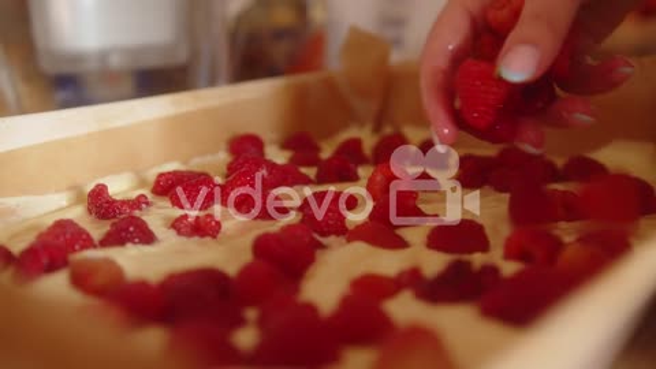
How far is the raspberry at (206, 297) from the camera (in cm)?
21.2
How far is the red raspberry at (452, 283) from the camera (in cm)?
21.9
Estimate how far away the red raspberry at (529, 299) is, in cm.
20.0
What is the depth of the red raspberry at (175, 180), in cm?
30.9
